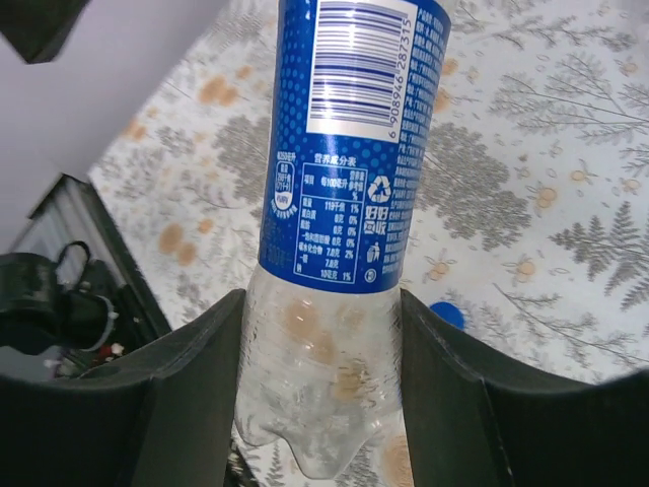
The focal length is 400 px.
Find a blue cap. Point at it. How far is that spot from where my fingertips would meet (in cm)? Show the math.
Where the fingertips would meet: pixel (321, 299), depth: about 14.9 cm
Blue cap: pixel (451, 309), depth: about 29.1 cm
Ahead = object depth - fingertip depth = 29.1 - 14.9 = 14.2 cm
Right of the fingertips: about 9.4 cm
Down from the fingertips: about 2.6 cm
Distance = sqrt(ahead^2 + right^2 + down^2) = sqrt(14.2^2 + 9.4^2 + 2.6^2) = 17.2 cm
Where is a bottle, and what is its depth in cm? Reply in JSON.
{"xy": [359, 66], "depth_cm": 9.4}
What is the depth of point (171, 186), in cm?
51.5
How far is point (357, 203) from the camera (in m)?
0.102
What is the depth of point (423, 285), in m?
0.318
